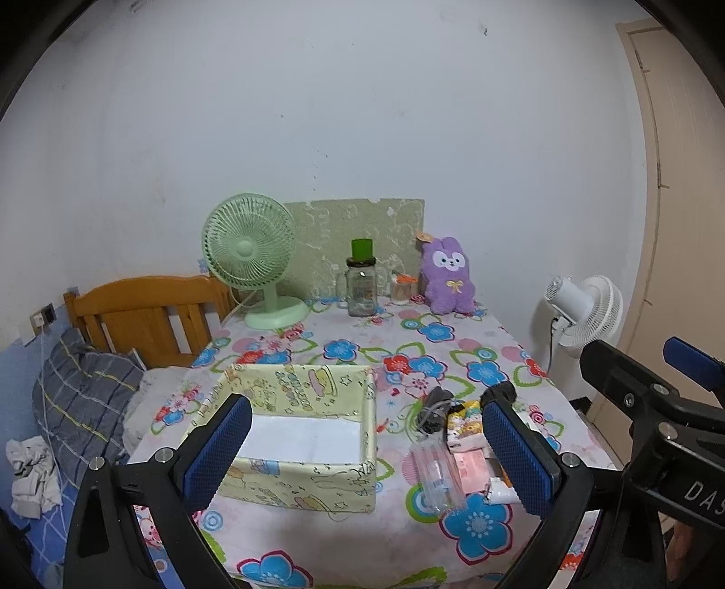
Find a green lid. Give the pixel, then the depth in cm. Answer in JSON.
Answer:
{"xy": [362, 250], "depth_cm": 64.2}

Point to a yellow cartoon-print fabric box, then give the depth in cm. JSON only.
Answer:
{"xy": [299, 485], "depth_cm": 22.1}

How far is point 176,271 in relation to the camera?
746 mm

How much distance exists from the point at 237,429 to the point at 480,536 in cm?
27.7

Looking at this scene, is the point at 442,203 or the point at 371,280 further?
the point at 442,203

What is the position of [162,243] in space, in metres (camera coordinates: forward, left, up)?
(0.701, 0.650, 0.236)

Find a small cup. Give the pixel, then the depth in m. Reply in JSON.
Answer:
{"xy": [401, 290], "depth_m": 0.739}

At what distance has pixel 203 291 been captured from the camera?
0.744 meters

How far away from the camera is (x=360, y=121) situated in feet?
2.005

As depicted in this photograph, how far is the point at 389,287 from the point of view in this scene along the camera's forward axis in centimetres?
81.8

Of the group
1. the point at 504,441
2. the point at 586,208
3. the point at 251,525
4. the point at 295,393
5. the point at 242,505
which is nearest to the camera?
the point at 504,441

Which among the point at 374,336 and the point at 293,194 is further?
the point at 293,194

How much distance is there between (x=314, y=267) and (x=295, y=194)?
0.217 meters

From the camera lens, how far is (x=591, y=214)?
2.393 ft

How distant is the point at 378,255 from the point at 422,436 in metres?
0.547

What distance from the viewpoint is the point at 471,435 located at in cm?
30.0

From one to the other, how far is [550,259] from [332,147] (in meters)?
0.791

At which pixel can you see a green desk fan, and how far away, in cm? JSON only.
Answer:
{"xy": [254, 263], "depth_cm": 53.9}

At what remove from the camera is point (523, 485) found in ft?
0.221

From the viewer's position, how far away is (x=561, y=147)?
628 mm

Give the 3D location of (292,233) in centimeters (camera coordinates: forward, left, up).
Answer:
(54.6, 15.1, 17.2)
